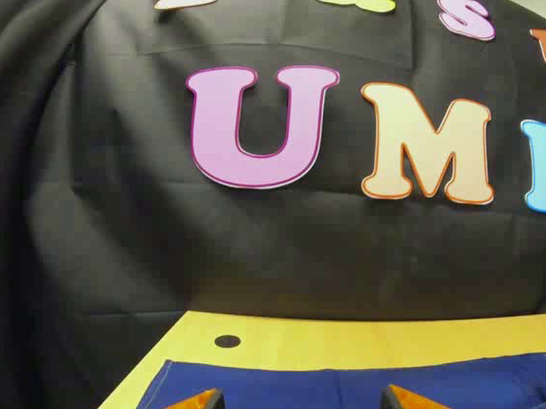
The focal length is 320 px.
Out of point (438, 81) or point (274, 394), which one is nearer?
point (274, 394)

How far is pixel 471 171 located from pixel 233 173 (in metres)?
0.495

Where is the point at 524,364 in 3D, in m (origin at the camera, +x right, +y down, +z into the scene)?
(0.501, 0.339, 0.392)

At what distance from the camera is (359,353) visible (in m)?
0.520

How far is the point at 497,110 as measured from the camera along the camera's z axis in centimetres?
58.3

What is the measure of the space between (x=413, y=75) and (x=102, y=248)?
798 millimetres

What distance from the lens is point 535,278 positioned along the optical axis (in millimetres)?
554

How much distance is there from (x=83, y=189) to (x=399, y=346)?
77.3 cm

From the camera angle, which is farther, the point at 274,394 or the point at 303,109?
the point at 303,109

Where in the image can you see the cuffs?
(157, 391)

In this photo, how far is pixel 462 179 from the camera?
57.1 cm

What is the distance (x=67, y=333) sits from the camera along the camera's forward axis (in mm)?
551

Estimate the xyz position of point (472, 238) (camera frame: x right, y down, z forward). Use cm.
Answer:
(42.6, 6.7, 57.1)

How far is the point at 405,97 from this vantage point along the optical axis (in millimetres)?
590

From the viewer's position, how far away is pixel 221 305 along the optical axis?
0.641 metres

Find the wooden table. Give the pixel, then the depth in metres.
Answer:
(367, 343), 0.552 metres

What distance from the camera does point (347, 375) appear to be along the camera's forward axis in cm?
44.3

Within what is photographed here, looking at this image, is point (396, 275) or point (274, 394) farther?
point (396, 275)

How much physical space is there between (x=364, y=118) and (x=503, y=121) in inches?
14.21
